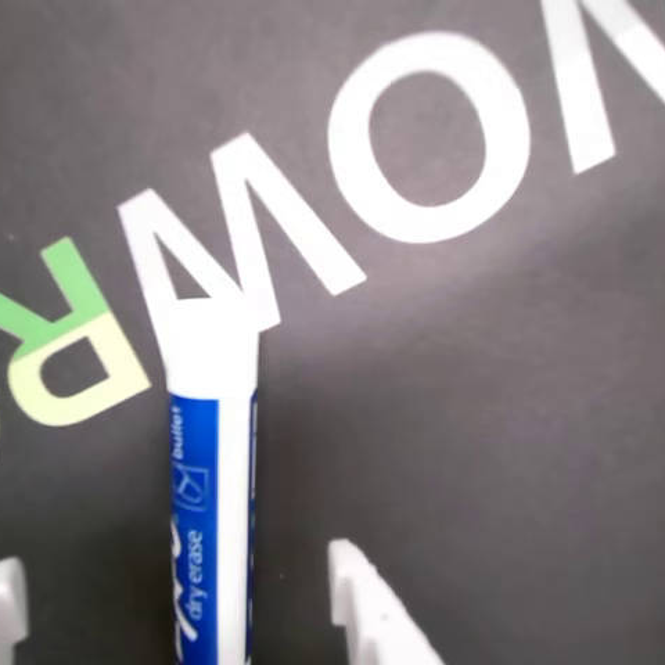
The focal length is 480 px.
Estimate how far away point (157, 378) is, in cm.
11.3
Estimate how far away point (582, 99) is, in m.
0.09
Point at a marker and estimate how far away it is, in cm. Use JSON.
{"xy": [211, 345], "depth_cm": 9.2}
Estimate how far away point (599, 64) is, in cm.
9.2
